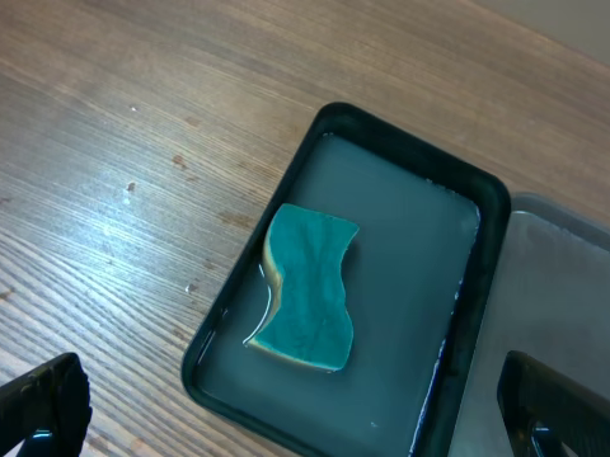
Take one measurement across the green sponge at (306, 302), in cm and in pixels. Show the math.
Real size ≈ 11.3 cm
Endpoints: (296, 361), (322, 213)
Apparent size = sqrt((322 - 296)^2 + (361 - 213)^2) = 150 px
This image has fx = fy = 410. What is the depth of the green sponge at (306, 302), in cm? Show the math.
Depth = focal length * real size / apparent size = 410 * 11.3 / 150 = 30.9 cm
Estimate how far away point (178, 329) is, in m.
0.31
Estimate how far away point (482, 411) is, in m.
0.32
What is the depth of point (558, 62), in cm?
49.6
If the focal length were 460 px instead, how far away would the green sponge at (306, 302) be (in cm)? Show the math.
Depth = focal length * real size / apparent size = 460 * 11.3 / 150 = 34.7 cm
